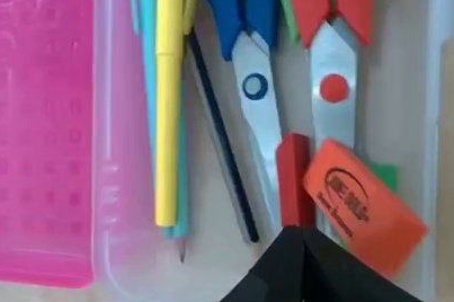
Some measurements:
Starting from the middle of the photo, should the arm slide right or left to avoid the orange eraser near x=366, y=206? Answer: Left
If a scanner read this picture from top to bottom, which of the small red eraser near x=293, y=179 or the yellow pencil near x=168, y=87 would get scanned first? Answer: The yellow pencil
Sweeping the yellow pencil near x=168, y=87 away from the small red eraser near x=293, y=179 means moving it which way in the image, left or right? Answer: Left
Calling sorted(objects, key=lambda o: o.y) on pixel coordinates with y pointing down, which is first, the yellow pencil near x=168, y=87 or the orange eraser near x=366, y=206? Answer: The yellow pencil
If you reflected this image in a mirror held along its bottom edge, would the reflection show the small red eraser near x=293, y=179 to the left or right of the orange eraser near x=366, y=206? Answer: Left
